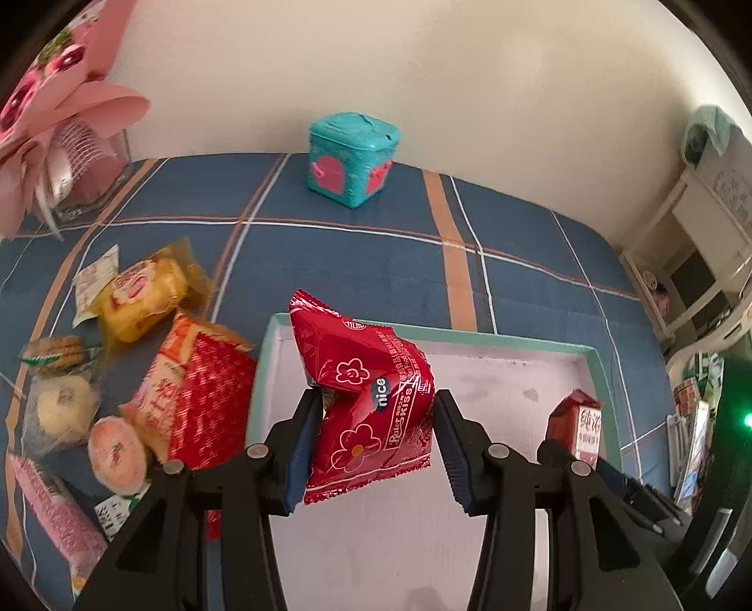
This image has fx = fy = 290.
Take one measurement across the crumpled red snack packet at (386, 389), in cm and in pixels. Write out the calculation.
Physical size ≈ 4.2 cm
Endpoints: (323, 395), (434, 386)
Size in the image = √((434 − 323)² + (395 − 386)²) = 111 px
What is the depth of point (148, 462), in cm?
11.0
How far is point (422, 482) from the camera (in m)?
0.164
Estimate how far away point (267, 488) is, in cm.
6.3
